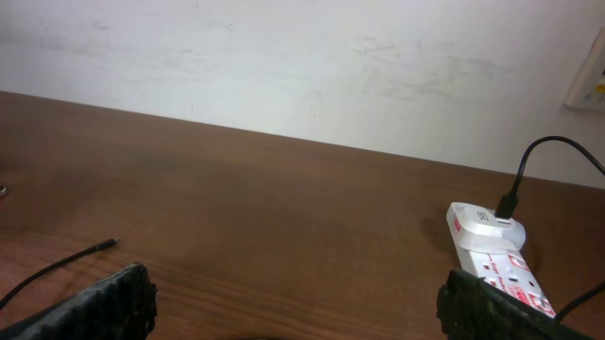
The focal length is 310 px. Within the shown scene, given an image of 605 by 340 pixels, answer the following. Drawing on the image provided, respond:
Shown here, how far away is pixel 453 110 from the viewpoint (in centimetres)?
55.2

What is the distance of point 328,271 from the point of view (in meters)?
0.328

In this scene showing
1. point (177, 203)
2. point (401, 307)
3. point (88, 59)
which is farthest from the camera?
point (88, 59)

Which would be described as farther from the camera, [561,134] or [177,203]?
[561,134]

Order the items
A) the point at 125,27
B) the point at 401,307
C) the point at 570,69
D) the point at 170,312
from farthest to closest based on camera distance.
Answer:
the point at 125,27
the point at 570,69
the point at 401,307
the point at 170,312

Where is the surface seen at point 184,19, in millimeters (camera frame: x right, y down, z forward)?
(-216, -282, 573)

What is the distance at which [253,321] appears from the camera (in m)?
0.269

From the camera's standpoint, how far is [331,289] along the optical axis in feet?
1.011

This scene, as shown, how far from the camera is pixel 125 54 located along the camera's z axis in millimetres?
629

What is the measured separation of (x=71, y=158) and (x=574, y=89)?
820 millimetres

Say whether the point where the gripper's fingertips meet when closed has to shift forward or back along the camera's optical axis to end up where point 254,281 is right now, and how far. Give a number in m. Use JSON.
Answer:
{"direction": "forward", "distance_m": 0.213}

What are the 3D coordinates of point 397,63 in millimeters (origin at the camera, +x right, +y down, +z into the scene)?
(171, -185, 535)

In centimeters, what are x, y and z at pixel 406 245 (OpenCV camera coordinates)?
(13.2, 9.3, 37.7)

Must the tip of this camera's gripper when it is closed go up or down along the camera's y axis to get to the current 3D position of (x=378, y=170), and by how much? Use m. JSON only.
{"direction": "up", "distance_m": 0.033}

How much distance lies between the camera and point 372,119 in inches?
23.17

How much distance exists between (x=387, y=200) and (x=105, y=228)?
0.375m

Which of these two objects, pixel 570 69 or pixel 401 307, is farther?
pixel 570 69

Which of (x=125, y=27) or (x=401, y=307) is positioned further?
(x=125, y=27)

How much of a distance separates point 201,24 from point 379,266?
52.1 centimetres

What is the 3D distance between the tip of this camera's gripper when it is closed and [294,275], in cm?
23.8

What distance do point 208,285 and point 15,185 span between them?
33.0cm

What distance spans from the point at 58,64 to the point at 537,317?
88.1 cm

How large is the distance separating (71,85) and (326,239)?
2.264ft

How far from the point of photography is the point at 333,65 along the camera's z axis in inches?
21.97

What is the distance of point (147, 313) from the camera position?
0.306 feet

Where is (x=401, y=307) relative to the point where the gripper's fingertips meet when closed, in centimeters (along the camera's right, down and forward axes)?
(9.8, 9.9, 20.1)

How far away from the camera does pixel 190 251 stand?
1.101 ft
